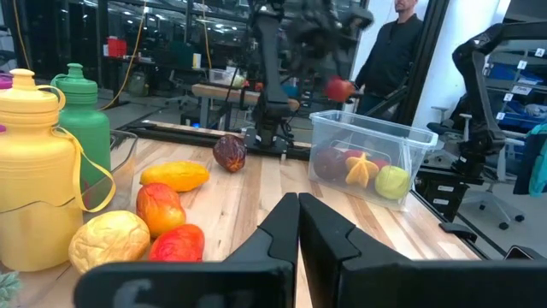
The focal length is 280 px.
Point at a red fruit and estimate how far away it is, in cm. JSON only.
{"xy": [177, 247], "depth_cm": 28.6}
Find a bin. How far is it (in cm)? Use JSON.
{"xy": [350, 133], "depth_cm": 56.1}
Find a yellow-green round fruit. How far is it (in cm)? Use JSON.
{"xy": [391, 183], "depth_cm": 55.1}
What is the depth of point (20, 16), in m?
3.977
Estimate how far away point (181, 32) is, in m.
4.238
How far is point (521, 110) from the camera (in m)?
3.526
